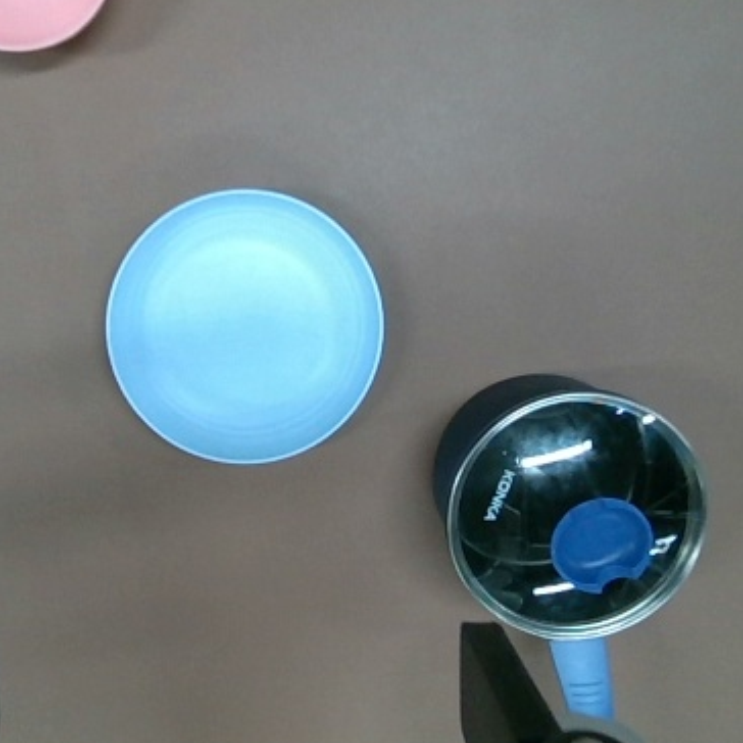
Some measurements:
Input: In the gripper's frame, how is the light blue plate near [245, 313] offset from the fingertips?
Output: left by 1.1 cm; up by 3.9 cm; forward by 42.9 cm
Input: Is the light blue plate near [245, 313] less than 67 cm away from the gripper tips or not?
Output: yes
